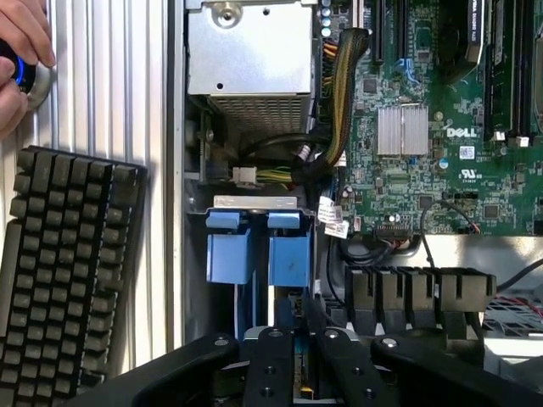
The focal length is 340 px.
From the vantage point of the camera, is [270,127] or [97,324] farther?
[97,324]

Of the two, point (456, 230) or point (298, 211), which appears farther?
point (456, 230)

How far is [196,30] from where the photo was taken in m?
0.169

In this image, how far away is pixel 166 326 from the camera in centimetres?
35.4

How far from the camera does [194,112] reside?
186 millimetres

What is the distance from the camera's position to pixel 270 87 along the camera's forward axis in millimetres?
167

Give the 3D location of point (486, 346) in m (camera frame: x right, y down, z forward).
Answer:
(0.149, 0.096, 0.227)

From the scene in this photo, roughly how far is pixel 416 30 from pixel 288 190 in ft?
0.635

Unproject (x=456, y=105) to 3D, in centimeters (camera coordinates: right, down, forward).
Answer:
(16.9, -9.3, 30.2)

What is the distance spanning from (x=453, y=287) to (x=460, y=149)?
13.6 cm

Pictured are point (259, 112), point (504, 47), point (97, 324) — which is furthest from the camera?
point (97, 324)

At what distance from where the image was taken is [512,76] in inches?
10.73

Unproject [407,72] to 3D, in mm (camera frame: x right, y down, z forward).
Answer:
(120, -119, 291)

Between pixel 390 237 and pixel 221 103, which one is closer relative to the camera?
pixel 221 103

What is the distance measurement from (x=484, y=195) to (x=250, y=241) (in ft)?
0.782

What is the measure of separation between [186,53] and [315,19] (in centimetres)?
6.9

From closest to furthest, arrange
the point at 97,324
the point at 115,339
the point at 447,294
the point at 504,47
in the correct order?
1. the point at 447,294
2. the point at 504,47
3. the point at 97,324
4. the point at 115,339

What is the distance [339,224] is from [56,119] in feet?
1.040

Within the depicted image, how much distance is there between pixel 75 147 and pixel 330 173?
0.273 m

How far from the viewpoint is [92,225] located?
0.315 metres

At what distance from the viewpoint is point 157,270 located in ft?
1.154

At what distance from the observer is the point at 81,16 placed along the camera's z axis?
13.77 inches

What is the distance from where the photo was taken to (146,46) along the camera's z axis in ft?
1.137
